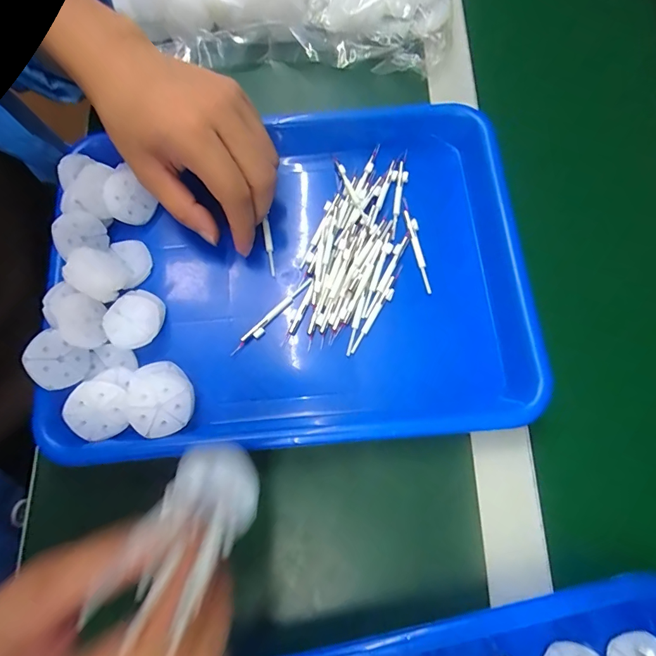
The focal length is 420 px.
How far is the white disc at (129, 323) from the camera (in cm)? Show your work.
Edge pixels: (102, 319), (164, 319)
Physical size ≈ 4.4 cm
Size in the image = 164 − 102 = 62 px
Depth = focal length × physical size / size in the image = 420 × 4.4 / 62 = 29.8 cm
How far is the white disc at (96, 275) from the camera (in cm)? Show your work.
Edge pixels: (68, 258), (126, 287)
Physical size ≈ 4.5 cm
Size in the image = √((126 − 68)² + (287 − 258)²) = 65 px
Depth = focal length × physical size / size in the image = 420 × 4.5 / 65 = 29.1 cm
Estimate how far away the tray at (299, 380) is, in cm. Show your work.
Edge pixels: (33, 414), (552, 370)
Physical size ≈ 37.2 cm
Size in the image = √((552 − 33)² + (414 − 370)²) = 521 px
Depth = focal length × physical size / size in the image = 420 × 37.2 / 521 = 30.0 cm
